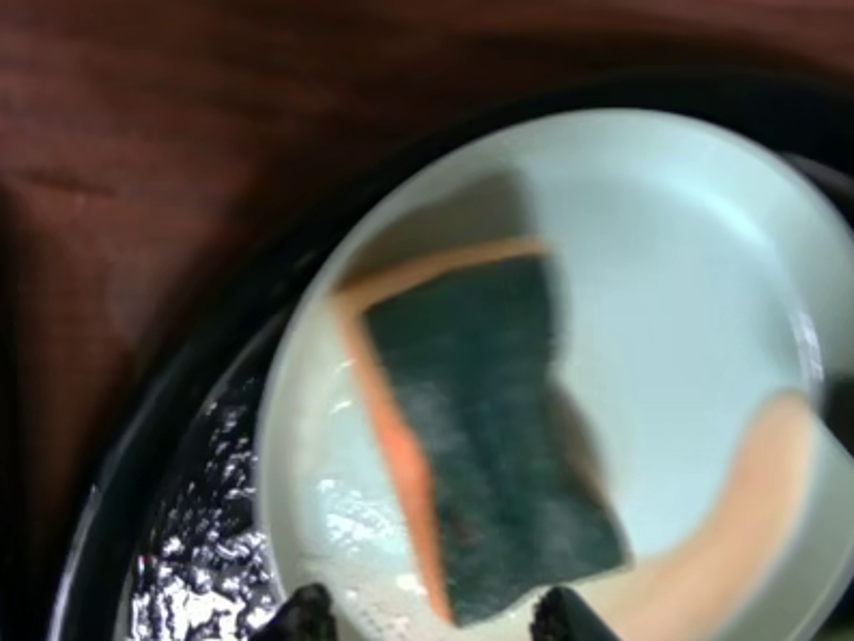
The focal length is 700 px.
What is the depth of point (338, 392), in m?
0.181
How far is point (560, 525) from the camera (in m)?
0.188
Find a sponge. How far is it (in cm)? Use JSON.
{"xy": [446, 319], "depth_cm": 17.0}
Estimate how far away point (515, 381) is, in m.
0.178
